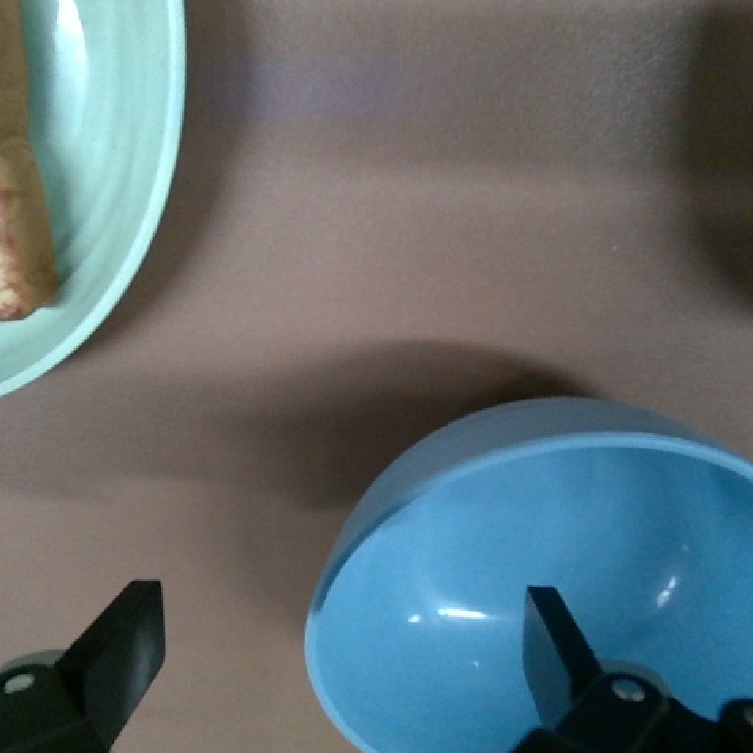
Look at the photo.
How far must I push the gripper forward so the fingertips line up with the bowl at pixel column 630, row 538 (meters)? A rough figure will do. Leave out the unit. 0.04
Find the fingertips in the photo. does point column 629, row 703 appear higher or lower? lower
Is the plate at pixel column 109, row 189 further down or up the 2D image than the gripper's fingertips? up
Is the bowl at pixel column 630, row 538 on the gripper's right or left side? right
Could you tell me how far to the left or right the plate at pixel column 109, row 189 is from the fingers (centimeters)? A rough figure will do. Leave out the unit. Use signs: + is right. -6
